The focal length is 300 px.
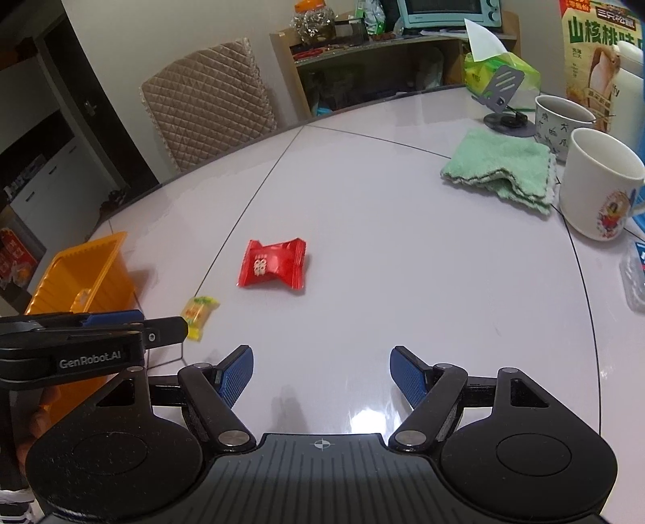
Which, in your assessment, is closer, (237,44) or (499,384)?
(499,384)

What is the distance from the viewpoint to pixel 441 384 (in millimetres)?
81

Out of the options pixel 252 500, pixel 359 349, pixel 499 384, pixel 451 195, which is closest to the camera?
pixel 252 500

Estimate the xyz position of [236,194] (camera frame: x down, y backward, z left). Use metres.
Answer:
(-0.116, -0.395, 0.119)

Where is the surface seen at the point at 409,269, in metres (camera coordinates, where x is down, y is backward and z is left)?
(-0.008, -0.246, -0.073)

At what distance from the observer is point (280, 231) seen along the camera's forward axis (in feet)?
1.046

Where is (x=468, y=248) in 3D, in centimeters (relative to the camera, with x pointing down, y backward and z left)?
(-2.6, -24.2, -12.8)

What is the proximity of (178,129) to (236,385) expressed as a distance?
1123 mm

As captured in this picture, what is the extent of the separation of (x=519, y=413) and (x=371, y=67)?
1.402 meters

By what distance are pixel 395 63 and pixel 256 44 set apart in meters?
0.606

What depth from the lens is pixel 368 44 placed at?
2.392 feet

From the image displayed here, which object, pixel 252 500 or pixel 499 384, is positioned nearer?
pixel 252 500

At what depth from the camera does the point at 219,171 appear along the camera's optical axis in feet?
1.516

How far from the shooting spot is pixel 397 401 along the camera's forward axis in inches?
7.22

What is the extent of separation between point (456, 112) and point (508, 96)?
0.116 m

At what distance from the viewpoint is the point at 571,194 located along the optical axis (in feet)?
0.655

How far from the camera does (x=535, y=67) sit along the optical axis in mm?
701

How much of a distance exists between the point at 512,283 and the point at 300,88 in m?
0.842

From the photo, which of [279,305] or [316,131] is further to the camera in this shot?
[316,131]

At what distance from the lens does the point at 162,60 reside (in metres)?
0.856

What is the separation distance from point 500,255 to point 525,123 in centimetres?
30.2

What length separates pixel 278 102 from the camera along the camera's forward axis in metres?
1.145

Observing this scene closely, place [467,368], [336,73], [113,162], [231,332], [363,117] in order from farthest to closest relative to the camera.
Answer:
1. [113,162]
2. [336,73]
3. [363,117]
4. [231,332]
5. [467,368]
